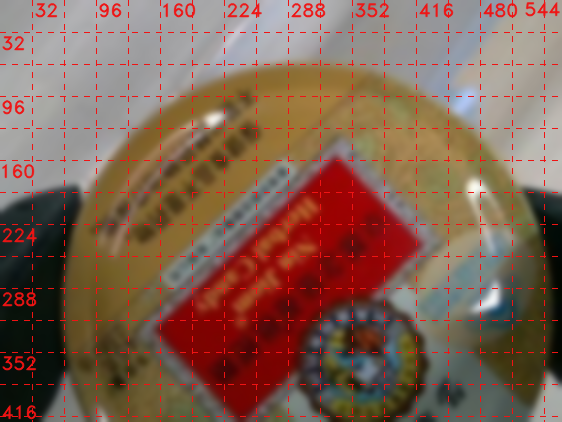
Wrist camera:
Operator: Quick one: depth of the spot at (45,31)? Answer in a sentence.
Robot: The depth is 24.7 cm.
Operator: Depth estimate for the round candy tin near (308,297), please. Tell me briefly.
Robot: Close to 7.9 cm.
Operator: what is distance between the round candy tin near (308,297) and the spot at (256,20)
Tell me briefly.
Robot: Approximately 19.6 cm.
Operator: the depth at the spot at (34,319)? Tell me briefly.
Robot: Somewhere near 7.6 cm.
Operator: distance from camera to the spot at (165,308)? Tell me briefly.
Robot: Somewhere near 7.9 cm.
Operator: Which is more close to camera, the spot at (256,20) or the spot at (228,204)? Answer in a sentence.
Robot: I'd say the spot at (228,204).
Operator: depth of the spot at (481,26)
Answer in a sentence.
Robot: The depth is 25.6 cm.
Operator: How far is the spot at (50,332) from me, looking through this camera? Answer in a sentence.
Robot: The camera is 8.1 cm from the spot at (50,332).
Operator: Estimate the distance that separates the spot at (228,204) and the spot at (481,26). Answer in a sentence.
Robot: It comes to 21.3 cm.
